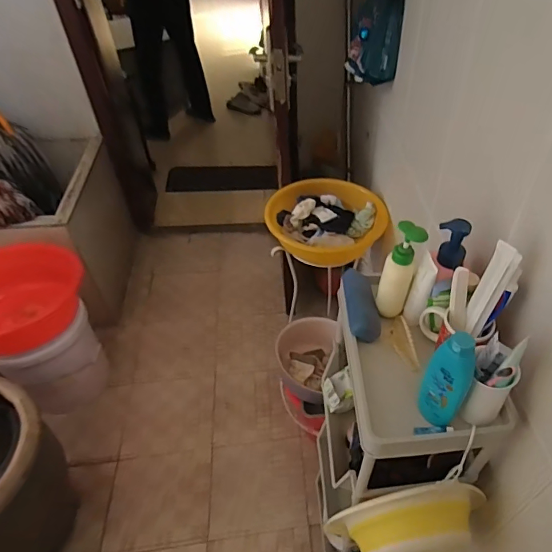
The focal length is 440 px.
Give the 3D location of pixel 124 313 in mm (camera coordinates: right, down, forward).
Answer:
(-767, 214, 2488)

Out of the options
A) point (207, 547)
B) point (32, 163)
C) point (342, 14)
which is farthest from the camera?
point (32, 163)

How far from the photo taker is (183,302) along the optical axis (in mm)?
2583

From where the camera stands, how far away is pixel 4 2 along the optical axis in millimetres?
1811

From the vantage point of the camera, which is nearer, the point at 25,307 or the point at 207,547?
the point at 207,547

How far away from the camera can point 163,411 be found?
1.908 m

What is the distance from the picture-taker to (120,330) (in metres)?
2.366

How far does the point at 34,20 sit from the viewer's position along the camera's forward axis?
1923 millimetres

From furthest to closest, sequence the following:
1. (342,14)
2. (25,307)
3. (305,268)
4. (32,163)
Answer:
(305,268), (32,163), (342,14), (25,307)

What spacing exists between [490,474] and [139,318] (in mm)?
2016

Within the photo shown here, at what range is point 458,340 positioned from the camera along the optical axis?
54.5 centimetres

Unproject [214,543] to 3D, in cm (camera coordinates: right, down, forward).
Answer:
(-19.5, 89.5, 144.2)

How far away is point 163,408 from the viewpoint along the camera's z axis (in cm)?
192.4

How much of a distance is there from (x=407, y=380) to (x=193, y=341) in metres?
1.700

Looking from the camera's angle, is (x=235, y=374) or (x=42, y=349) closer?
(x=42, y=349)

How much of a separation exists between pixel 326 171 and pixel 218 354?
3.693 feet

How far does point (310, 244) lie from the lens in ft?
5.167

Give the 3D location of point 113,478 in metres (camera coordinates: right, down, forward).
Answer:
(-0.569, 0.740, 1.660)

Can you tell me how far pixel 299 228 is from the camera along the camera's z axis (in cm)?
159.8

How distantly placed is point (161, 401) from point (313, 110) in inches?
60.75

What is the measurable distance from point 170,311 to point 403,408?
76.66 inches

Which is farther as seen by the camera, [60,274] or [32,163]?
[32,163]

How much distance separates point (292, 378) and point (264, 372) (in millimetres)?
664
